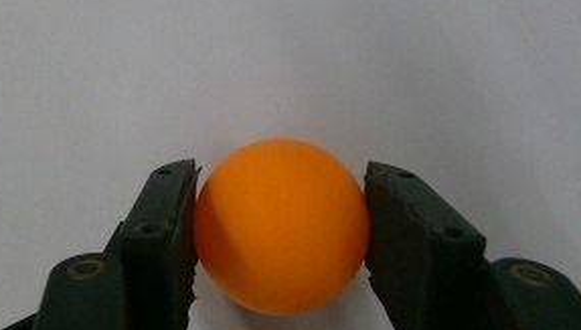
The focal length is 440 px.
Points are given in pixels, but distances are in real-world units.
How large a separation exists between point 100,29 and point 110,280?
0.096m

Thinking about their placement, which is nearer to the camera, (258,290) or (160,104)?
(258,290)

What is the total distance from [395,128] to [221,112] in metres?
0.051

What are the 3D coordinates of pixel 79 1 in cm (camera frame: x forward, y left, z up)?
(13.1, 6.6, 5.2)

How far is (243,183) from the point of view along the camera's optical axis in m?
0.084

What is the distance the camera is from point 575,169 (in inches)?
5.25

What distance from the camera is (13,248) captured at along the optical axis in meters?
0.115

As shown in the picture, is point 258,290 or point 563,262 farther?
point 563,262

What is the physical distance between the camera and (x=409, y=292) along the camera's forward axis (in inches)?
3.07

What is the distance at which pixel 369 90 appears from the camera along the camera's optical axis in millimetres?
134

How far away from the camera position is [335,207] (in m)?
0.085

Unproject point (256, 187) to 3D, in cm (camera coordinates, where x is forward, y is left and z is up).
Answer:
(8.3, 0.7, -0.4)

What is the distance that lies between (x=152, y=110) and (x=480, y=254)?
9.3cm

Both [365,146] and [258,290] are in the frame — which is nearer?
[258,290]

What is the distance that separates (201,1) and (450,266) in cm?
10.6

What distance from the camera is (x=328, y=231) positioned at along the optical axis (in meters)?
0.083

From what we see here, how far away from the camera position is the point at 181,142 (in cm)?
12.5

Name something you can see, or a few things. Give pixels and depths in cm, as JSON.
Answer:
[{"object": "orange ball", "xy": [280, 225], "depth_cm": 8.0}]
